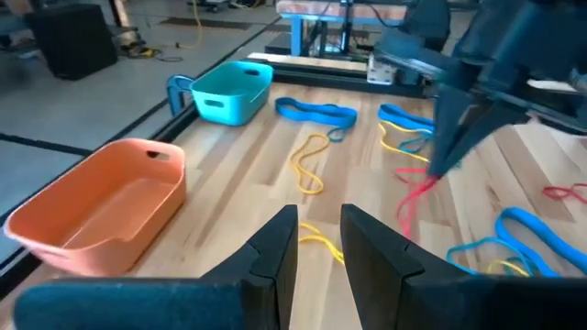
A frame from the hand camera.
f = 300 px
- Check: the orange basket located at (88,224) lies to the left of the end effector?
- Yes
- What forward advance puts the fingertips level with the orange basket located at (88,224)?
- 18.2 cm
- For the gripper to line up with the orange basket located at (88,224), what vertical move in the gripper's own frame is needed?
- Down: 11.1 cm
